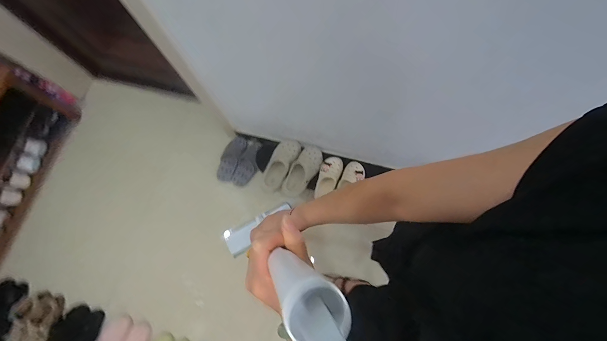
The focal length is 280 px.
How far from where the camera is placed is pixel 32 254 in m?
1.35

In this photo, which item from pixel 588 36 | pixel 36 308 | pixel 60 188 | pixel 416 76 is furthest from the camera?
pixel 60 188

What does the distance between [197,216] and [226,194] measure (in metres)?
0.21

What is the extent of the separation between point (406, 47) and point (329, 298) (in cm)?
49.8

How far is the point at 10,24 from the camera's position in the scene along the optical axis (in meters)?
1.19

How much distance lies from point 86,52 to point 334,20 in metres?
1.45

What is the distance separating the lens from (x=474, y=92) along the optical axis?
1.571 ft

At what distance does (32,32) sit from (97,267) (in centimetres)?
113.8

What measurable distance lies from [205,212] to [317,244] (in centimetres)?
62.0

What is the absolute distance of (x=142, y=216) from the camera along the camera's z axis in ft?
4.95

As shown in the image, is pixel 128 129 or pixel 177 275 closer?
pixel 177 275

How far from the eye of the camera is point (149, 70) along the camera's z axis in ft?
4.79

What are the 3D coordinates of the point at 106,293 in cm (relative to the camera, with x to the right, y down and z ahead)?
(-96.3, 60.3, 135.2)

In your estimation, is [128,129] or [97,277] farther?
[128,129]

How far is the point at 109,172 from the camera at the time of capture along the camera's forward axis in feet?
5.04

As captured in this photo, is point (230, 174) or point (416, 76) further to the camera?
point (230, 174)

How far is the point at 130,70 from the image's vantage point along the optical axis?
1.50 metres

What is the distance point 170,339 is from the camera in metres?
1.22

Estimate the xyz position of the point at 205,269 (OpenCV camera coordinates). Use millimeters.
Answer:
(-506, 511, 1425)

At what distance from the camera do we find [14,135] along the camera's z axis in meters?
1.32

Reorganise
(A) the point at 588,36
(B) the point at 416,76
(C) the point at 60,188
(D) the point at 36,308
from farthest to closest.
(C) the point at 60,188, (D) the point at 36,308, (B) the point at 416,76, (A) the point at 588,36

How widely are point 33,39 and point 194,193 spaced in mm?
998

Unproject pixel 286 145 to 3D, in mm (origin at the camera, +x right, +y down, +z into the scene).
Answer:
(-79, -120, 1309)
